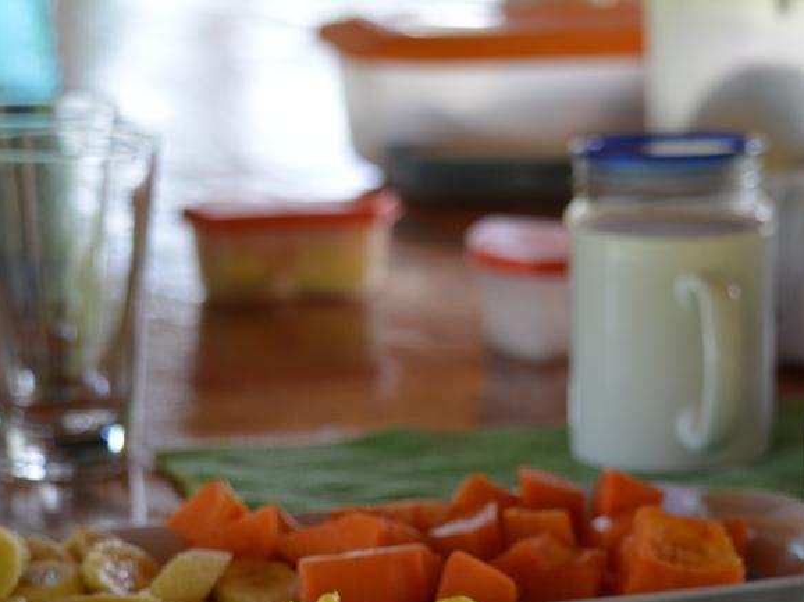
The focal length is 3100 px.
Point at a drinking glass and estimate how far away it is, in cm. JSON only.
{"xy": [59, 288], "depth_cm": 121.4}
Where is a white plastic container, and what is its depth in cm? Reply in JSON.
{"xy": [493, 78], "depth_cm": 165.1}
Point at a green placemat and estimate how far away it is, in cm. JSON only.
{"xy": [544, 451], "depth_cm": 123.0}
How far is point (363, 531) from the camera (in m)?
1.012
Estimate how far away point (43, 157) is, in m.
1.197
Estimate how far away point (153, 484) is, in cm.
120.2
